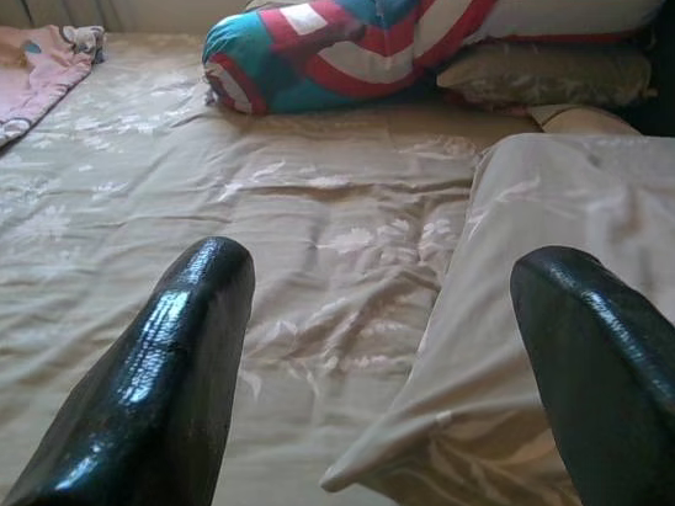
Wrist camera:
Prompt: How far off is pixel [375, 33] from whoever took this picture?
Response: 35.9 inches

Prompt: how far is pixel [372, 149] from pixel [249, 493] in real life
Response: 24.4 inches

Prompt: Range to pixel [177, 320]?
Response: 2.7 inches

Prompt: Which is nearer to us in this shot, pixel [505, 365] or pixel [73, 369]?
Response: pixel [505, 365]

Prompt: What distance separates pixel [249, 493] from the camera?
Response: 16.3 inches

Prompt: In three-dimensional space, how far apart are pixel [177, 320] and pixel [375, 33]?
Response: 37.1 inches

